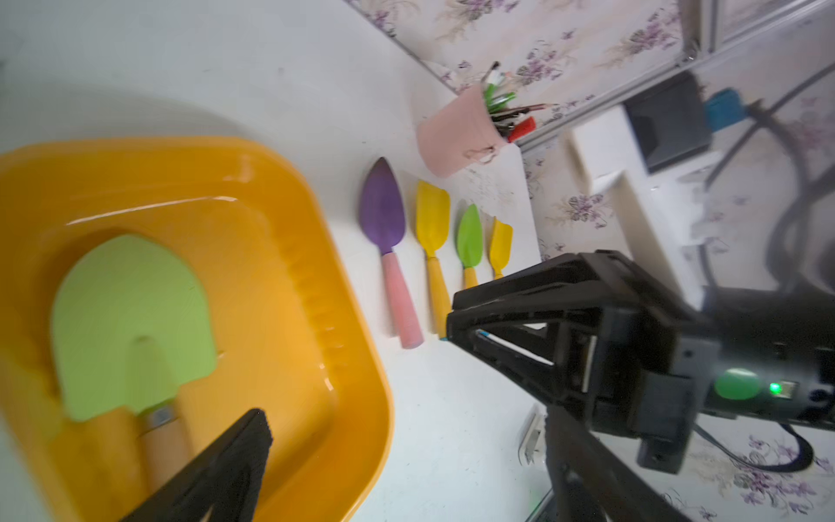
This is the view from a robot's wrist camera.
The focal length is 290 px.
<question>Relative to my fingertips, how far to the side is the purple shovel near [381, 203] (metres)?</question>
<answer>Left: 0.039m</answer>
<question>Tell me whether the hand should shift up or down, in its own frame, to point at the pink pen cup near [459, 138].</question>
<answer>Up</answer>
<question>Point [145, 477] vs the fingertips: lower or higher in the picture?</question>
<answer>Lower</answer>
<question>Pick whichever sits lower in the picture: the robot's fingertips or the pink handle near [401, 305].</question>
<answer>The robot's fingertips</answer>
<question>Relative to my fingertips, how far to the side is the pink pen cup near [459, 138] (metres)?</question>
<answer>Right: 0.066m</answer>
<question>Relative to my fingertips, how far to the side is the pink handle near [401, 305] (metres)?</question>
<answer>Left: 0.013m</answer>
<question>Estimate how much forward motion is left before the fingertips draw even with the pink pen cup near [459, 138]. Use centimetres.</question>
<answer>37.8cm</answer>
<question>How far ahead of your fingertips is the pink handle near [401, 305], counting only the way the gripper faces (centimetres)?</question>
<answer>20.5cm</answer>
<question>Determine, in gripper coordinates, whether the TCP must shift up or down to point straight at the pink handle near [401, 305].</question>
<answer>Down</answer>
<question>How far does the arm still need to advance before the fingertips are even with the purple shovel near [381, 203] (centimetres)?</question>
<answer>28.5cm</answer>
